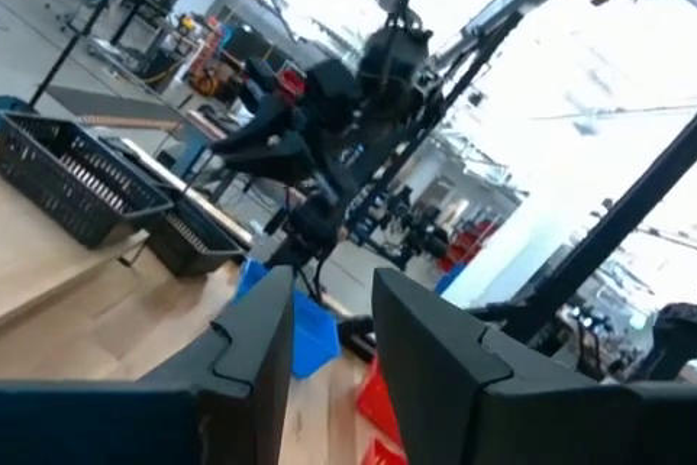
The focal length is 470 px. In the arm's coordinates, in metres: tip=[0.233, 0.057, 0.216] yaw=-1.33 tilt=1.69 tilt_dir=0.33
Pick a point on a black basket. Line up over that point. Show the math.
Black basket: pixel (103, 202)
Spot straight below the gripper: below the image
Error right in the image ≈ -0.131 m
Error up in the image ≈ 0.322 m
Image right, in the arm's axes = (cos(yaw), sin(yaw)) = (cos(-1.33), sin(-1.33)) = (0.238, -0.971)
Image up, in the arm's axes = (-sin(yaw), cos(yaw)) = (0.971, 0.238)
Move = error right × image right + error up × image up = -0.131 × (0.238, -0.971) + 0.322 × (0.971, 0.238) = (0.281, 0.204) m
Goal = tip + move = (0.233, 0.057) + (0.281, 0.204) = (0.514, 0.261) m
Length of the move = √(0.281² + 0.204²) = 0.347 m
Already lined up (within 0.02 m)? 0.347 ≥ 0.02, so no
